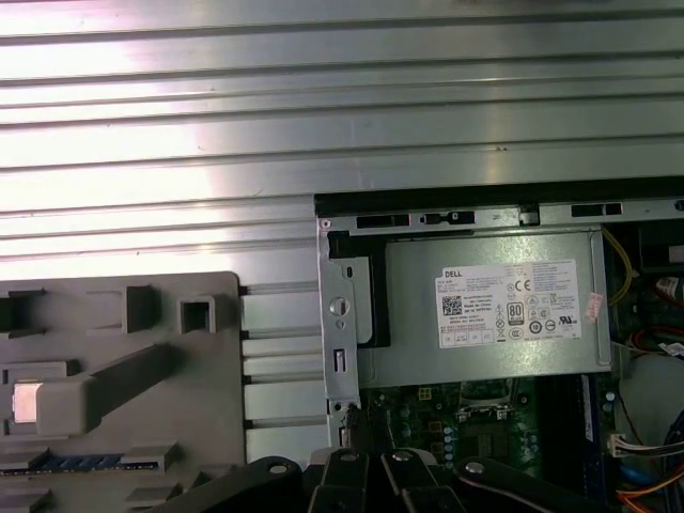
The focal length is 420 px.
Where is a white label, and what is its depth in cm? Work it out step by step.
Pixel: (511, 301)
Edges: (438, 308), (577, 298)
Apparent span = √((577 − 438)² + (308 − 298)²) = 139 px
Physical span ≈ 7.7 cm
Depth = focal length × physical span ÷ apparent span = 420 × 7.7 ÷ 139 = 23.3 cm
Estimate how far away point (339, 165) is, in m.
0.385
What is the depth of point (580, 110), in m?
0.393
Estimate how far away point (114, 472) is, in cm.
36.4
